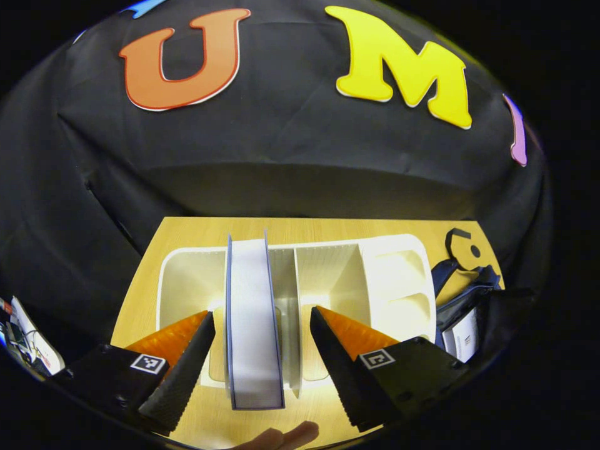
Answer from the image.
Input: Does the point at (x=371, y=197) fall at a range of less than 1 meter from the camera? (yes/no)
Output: yes
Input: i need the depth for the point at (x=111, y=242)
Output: Close to 0.45 meters.
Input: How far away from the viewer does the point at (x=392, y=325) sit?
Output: Roughly 0.19 meters.
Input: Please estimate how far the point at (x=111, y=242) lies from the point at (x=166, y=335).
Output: 0.68 meters
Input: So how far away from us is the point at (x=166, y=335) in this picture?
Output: Its depth is about 0.08 meters.
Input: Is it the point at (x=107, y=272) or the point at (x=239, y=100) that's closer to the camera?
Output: It looks like the point at (x=239, y=100) is nearer.
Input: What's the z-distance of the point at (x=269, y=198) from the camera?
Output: It's about 0.45 meters away.
